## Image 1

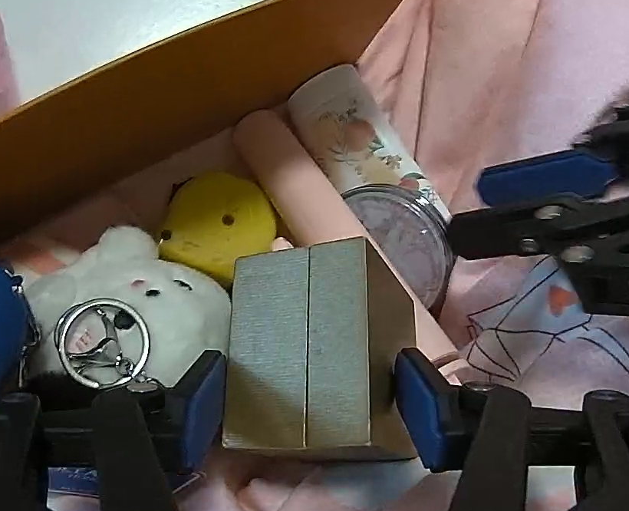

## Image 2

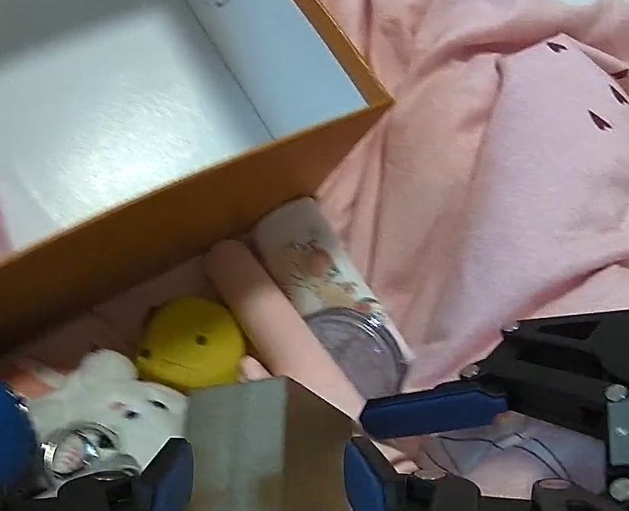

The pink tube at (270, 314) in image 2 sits 297mm from the camera.
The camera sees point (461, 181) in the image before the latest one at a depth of 280mm.
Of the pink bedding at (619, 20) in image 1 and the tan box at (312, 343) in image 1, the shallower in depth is the tan box.
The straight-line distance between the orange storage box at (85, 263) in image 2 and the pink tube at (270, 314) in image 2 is 104mm.
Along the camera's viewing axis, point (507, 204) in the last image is 285mm out.
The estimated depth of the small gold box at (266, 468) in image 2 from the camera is 178mm.
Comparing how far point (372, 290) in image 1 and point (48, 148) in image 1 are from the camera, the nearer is point (372, 290) in image 1.
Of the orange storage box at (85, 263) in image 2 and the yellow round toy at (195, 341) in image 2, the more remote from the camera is the yellow round toy.
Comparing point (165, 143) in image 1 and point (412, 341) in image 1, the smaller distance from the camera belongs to point (412, 341) in image 1.
